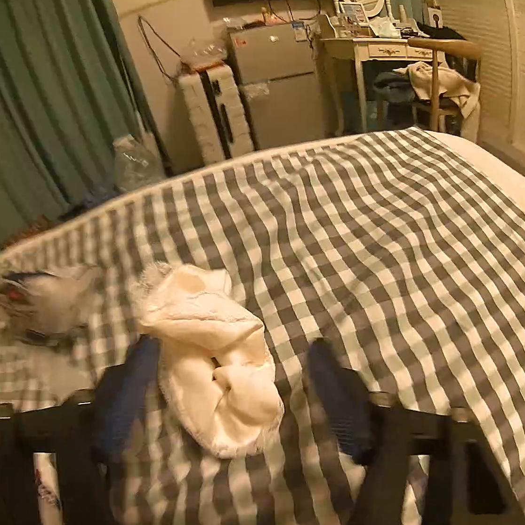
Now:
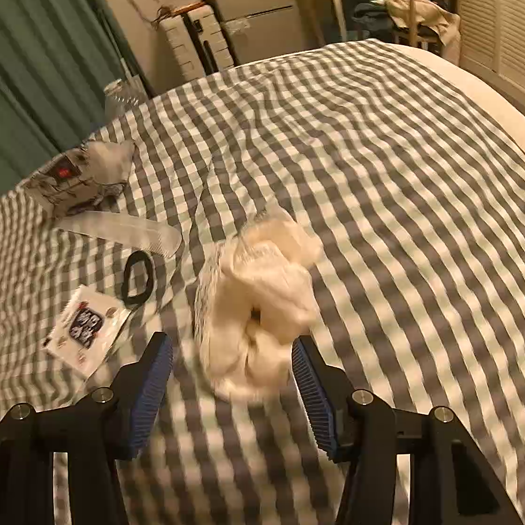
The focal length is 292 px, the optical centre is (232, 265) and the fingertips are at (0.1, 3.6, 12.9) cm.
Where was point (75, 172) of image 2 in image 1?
[26, 300]
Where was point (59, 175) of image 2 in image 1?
[11, 295]
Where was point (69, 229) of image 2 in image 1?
[24, 359]
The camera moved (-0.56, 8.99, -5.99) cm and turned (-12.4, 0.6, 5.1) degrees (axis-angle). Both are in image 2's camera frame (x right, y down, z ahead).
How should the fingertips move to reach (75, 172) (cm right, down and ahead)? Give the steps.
Same point in image 1: (26, 300)
Lens distortion: too large to triangulate
Depth by eye ~ 23.7 cm
Right of the camera ~ -14.9 cm
Down from the camera ~ -8.8 cm
From the fingertips = (right, down, depth) - fingertips = (-14.9, -8.8, 23.7) - (0.1, 3.6, 12.9) = (-15.0, -12.4, 10.8) cm
Would closing now pinch that exact spot? no
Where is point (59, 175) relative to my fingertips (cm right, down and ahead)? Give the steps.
Same point in image 1: (11, 295)
Lens distortion: too large to triangulate
Depth by eye ~ 24.1 cm
Right of the camera ~ -17.1 cm
Down from the camera ~ -8.9 cm
From the fingertips = (right, down, depth) - fingertips = (-17.1, -8.9, 24.1) - (0.1, 3.6, 12.9) = (-17.2, -12.5, 11.2) cm
Would closing now pinch that exact spot? no
